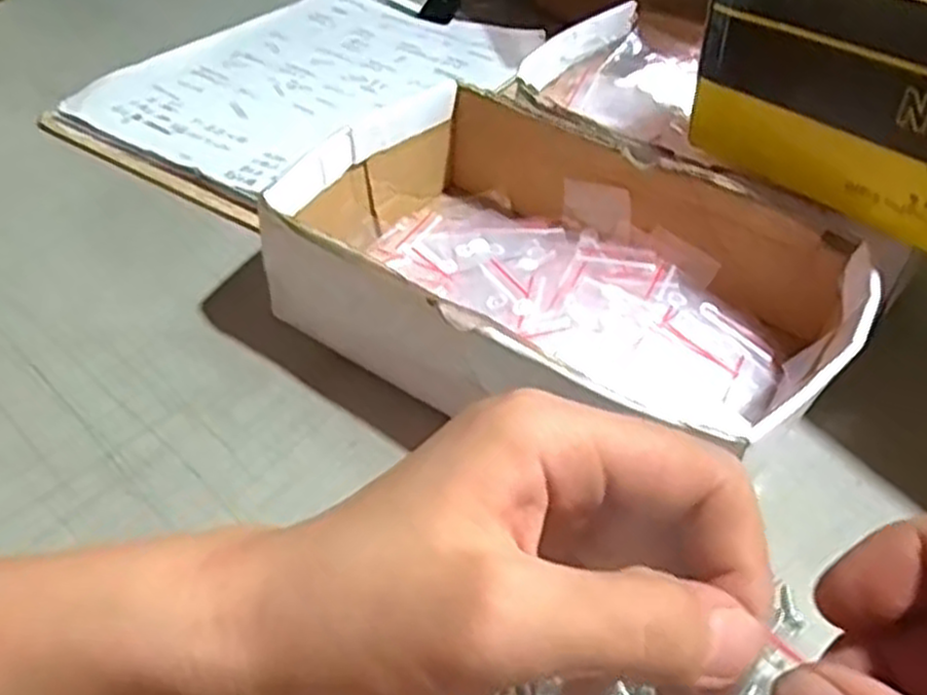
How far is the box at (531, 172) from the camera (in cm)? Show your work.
Opposite edges: (278, 179), (823, 389)
Physical size ≈ 27.1 cm
Size in pixels = sqrt((823 - 278)^2 + (389 - 179)^2) = 584 px
Focal length ≈ 820 px
Distance = focal length * physical size / size in pixels = 820 * 27.1 / 584 = 38.1 cm
